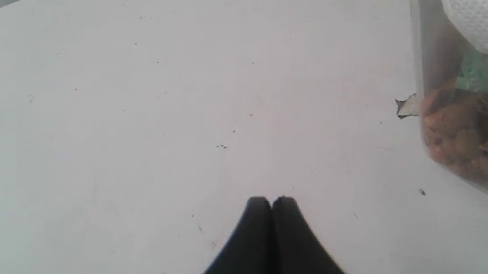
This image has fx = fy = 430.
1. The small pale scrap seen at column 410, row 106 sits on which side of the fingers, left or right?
For alignment with the small pale scrap seen at column 410, row 106, the direction of travel is right.
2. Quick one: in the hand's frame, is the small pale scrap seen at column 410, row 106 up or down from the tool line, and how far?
The up/down offset of the small pale scrap seen at column 410, row 106 from the tool axis, in the gripper's own frame, is 0.029 metres down.
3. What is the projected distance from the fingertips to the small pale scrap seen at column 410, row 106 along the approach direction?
The approach-axis offset between the TCP and the small pale scrap seen at column 410, row 106 is 0.184 metres.
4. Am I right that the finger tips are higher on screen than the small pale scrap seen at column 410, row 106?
No.
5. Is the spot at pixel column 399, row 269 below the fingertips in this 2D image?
Yes.
